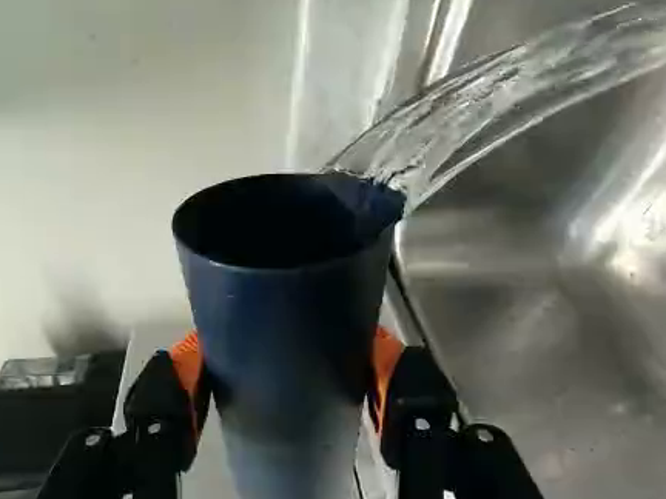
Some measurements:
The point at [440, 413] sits 0.127 meters from the camera.
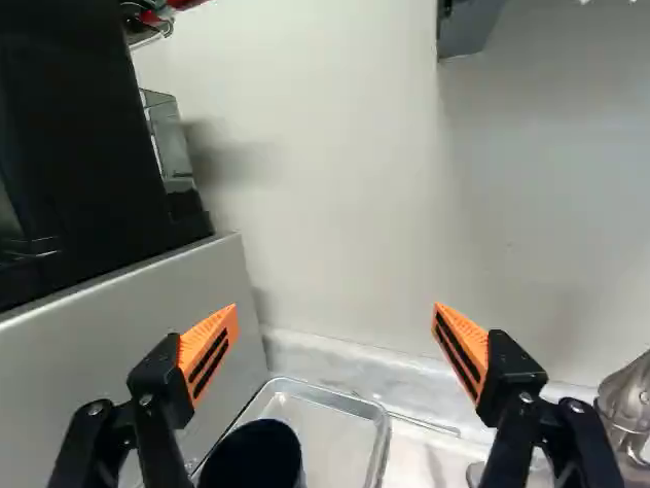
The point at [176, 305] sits 0.301 meters from the camera.
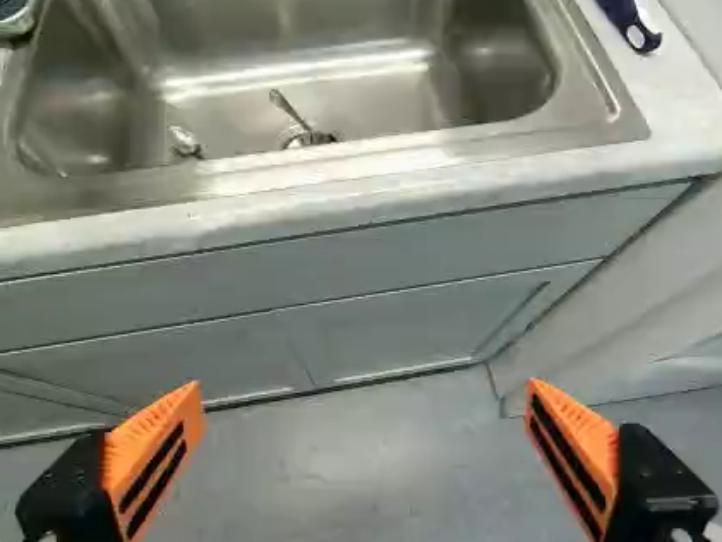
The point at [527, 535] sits 0.979 meters from the camera.
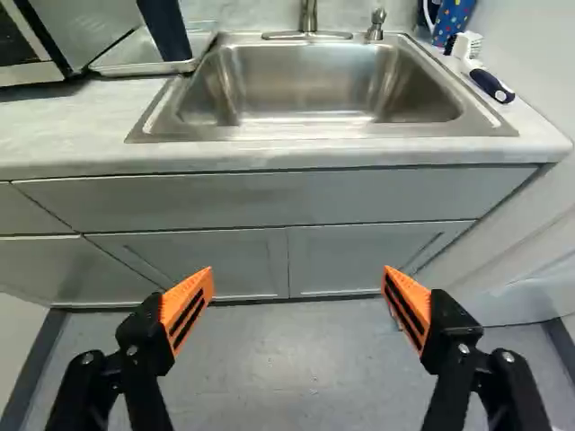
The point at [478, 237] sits 0.519 meters from the camera.
